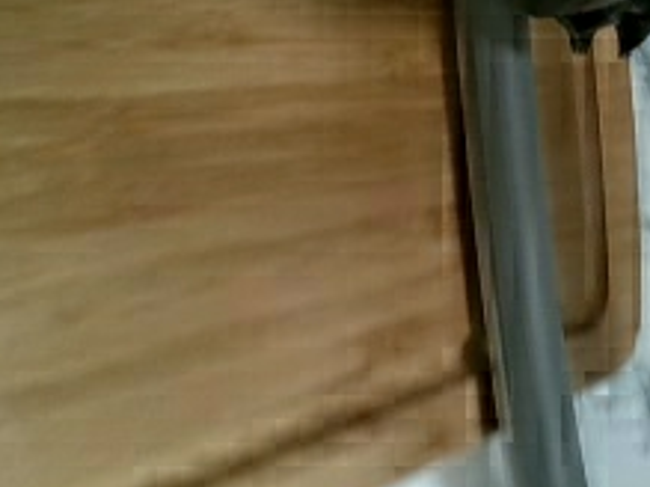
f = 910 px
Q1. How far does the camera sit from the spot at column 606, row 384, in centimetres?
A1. 26.8 cm

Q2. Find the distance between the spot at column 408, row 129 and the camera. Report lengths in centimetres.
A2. 20.2 cm

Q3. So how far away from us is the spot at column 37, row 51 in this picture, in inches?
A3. 6.2 in

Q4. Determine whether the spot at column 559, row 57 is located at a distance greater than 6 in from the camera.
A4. Yep

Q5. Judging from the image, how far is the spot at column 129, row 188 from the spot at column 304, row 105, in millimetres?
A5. 41 mm

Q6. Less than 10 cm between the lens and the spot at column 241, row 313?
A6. Nope

